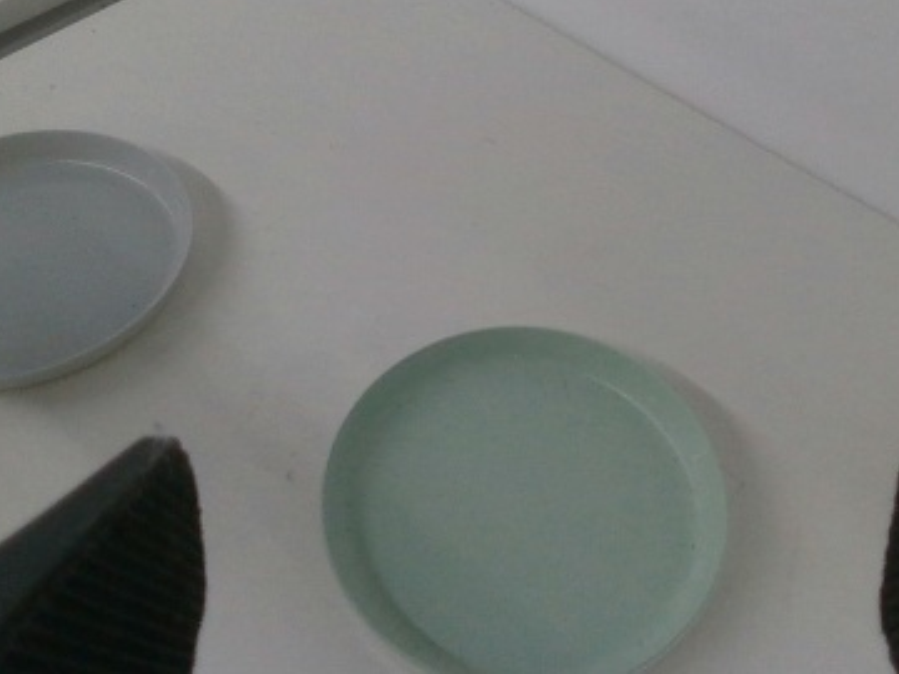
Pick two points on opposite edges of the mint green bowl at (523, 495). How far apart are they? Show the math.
True size ≈ 18.7 cm
Edge pixels: (323, 500), (725, 500)
Apparent size = 725 - 323 = 402 px
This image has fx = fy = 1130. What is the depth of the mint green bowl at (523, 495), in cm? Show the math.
Depth = focal length × true size / apparent size = 1130 × 18.7 / 402 = 52.6 cm
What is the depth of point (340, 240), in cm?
64.9
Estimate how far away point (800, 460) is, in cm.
55.7
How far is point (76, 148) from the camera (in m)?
0.68
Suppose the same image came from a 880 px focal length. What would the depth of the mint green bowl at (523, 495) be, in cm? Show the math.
Depth = focal length × true size / apparent size = 880 × 18.7 / 402 = 40.9 cm
